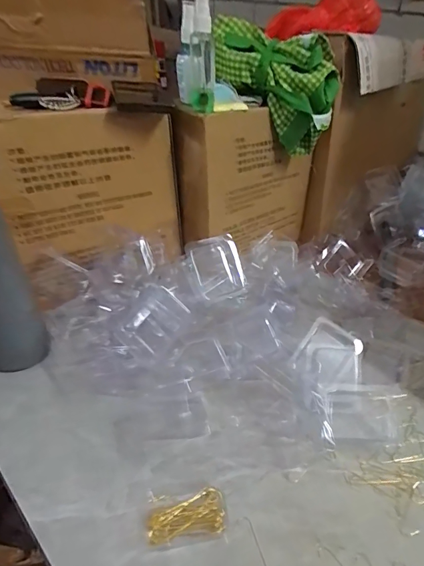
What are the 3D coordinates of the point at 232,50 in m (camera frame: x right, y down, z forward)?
(0.044, -0.368, 0.696)

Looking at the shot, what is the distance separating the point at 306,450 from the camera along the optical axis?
0.42m

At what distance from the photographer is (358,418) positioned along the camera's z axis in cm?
45.2

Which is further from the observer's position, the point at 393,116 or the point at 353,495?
the point at 393,116

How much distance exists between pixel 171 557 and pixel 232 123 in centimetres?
59.1

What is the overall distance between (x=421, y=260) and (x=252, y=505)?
640 mm

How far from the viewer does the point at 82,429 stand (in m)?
0.47

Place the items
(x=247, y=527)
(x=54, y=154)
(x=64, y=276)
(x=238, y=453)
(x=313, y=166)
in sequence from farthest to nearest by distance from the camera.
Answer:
(x=313, y=166)
(x=64, y=276)
(x=54, y=154)
(x=238, y=453)
(x=247, y=527)

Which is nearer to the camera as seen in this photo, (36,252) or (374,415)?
(374,415)

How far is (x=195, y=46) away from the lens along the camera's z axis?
0.61 meters

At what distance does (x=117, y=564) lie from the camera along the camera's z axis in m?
0.33

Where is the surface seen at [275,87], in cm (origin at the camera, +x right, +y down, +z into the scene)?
(11.1, -30.9, 67.2)

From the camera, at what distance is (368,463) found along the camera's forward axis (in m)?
0.40

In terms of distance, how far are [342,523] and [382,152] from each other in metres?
0.78

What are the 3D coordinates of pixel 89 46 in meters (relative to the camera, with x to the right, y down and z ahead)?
(-0.200, -0.404, 0.801)

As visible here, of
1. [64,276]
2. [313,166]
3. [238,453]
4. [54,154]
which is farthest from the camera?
[313,166]

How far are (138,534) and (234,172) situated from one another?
1.824 feet

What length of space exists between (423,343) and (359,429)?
0.22m

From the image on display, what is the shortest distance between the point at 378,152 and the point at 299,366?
0.58 metres

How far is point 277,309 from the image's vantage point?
1.957 ft

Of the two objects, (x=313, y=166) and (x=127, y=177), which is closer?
(x=127, y=177)

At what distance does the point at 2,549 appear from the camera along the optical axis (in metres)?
0.61

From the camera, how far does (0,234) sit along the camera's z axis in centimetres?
51.6
